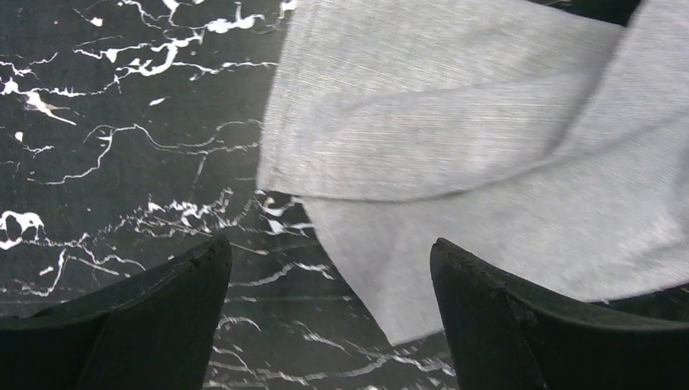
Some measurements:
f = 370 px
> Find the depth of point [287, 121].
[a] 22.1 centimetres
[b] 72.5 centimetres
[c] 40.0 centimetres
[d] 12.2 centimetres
a
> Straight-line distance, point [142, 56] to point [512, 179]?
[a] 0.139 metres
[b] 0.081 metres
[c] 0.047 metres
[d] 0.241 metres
d
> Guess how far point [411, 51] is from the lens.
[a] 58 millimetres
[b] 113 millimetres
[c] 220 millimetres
c
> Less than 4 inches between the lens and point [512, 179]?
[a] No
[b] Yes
a
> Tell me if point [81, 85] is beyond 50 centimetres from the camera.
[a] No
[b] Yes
a
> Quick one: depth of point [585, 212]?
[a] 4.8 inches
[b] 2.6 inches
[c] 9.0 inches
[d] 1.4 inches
c
